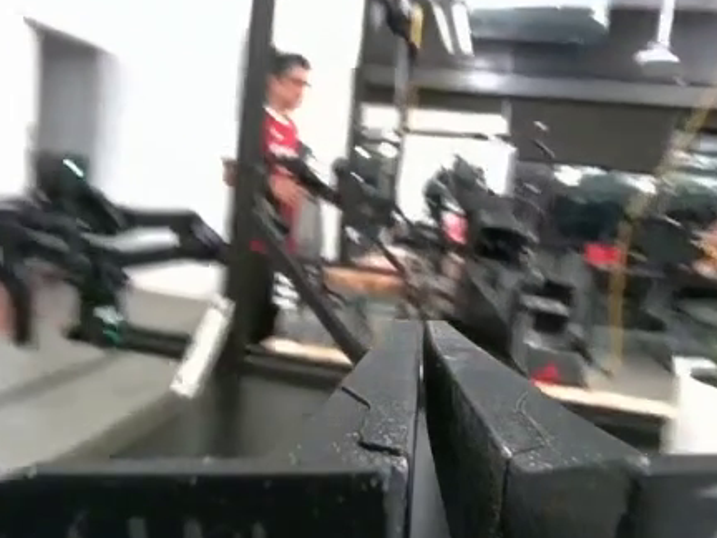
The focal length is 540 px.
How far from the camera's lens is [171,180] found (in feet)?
13.540

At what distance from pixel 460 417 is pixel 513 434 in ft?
0.045

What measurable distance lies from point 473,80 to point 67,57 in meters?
2.907

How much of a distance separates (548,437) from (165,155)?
440.1 cm

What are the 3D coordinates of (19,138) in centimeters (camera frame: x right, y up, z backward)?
(-241.6, 93.0, -390.4)

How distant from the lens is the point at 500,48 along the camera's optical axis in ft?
11.616

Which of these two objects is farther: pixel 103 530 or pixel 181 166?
pixel 181 166

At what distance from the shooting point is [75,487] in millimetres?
36

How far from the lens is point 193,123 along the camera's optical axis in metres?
4.116

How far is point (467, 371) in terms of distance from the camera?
0.081 m

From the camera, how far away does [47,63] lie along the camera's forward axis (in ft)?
12.808

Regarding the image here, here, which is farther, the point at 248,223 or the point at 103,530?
the point at 248,223

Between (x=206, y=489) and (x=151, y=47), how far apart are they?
4.603 meters

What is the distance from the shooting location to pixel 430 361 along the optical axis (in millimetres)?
92

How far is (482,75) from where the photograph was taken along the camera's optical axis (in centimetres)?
355.8

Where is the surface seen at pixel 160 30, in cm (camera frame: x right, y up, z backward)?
(-147.4, 177.5, -404.1)

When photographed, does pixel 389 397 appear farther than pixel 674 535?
Yes
